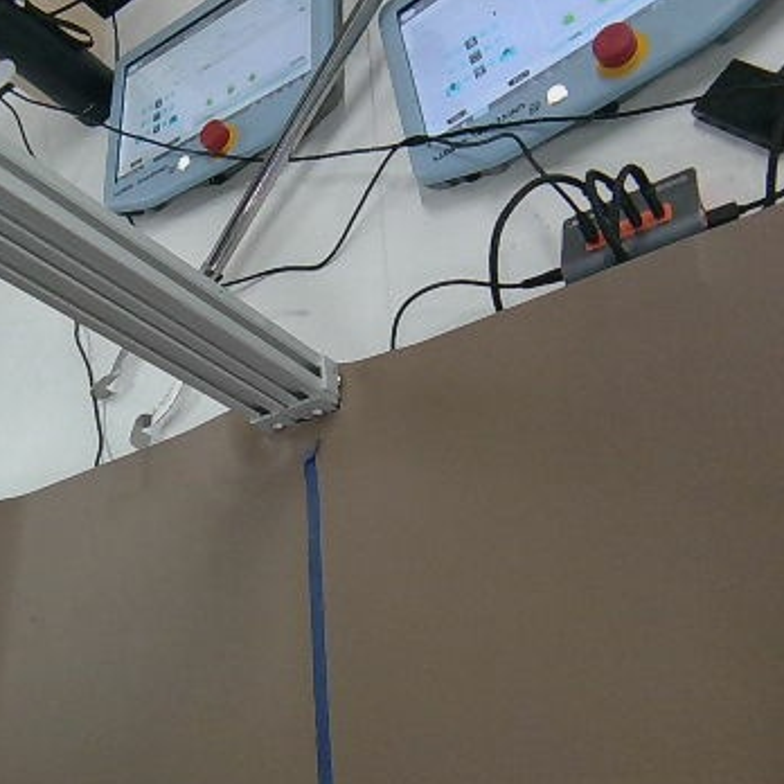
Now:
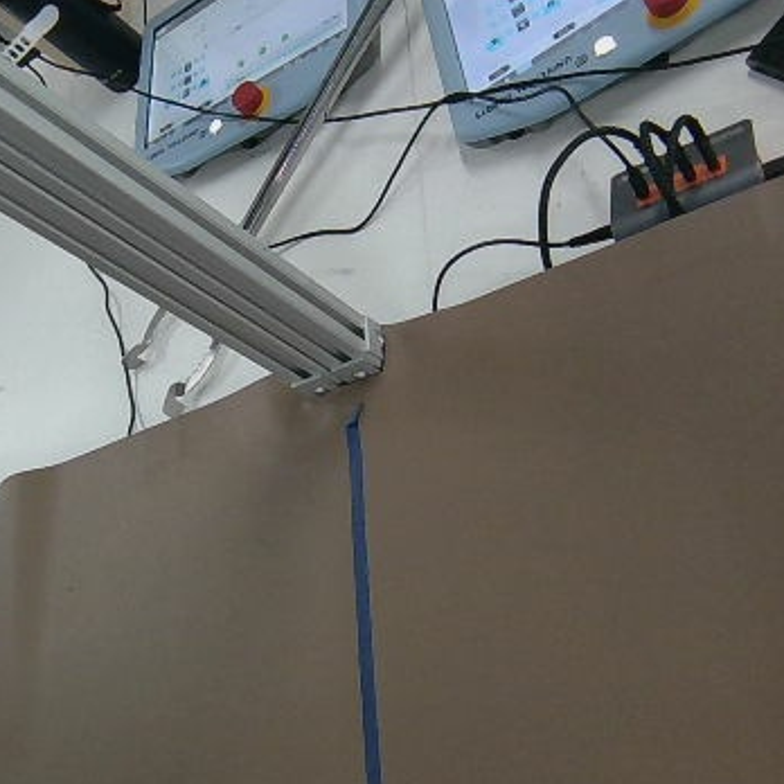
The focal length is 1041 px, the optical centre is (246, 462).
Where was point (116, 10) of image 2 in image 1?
[88, 46]
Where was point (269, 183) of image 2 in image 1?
[235, 220]
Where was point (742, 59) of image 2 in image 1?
[688, 110]
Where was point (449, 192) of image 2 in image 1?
[408, 232]
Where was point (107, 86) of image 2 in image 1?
[79, 120]
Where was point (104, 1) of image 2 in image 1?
[76, 37]
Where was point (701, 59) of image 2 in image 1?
[650, 109]
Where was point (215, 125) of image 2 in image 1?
[183, 161]
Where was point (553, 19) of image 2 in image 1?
[508, 66]
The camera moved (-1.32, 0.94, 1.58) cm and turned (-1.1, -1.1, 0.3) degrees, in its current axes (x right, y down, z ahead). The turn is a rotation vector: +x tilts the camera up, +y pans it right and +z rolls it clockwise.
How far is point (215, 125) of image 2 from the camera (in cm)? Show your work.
Match in image 1: (183, 161)
Lens distortion: small
Without the rotation = (183, 161) rotated by (1.1, 1.1, -0.3) degrees = (201, 140)
Shift in y = 140 − 125 = 15 px
Pixels from centre = 140 − 462 = -322 px
Depth = (focal length × move down − pixels from centre × move ahead) / shift = (1041 × 0.94 − (-322) × 1.58) / 15 = (978.54 − (-508.76)) / 15 = 1487.3 / 15 = 99.2 cm
